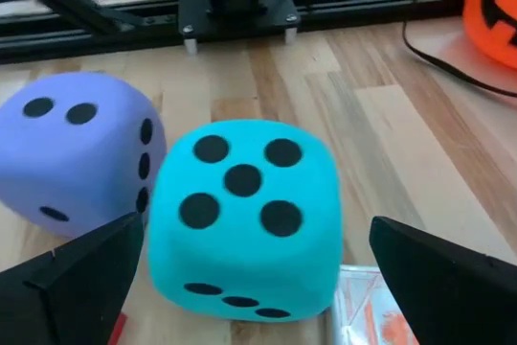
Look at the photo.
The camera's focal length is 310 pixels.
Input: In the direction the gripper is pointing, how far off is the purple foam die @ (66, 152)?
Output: 5 cm
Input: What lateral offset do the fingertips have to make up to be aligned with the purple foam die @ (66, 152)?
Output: Left 9 cm
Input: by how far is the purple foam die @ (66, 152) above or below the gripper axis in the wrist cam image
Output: Up 1 cm
